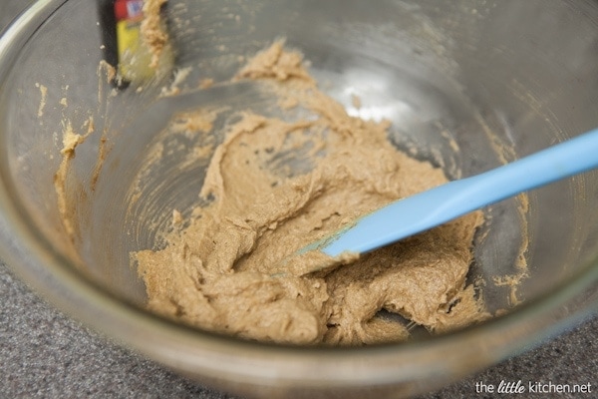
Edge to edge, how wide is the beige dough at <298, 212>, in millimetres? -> Somewhere near 144 mm.
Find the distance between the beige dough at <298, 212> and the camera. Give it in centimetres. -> About 41.6 cm.
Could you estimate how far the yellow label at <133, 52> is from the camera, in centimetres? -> The camera is 40.8 cm from the yellow label at <133, 52>.
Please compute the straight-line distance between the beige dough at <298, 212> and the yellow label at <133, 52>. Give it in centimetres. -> Looks like 11.4 cm.
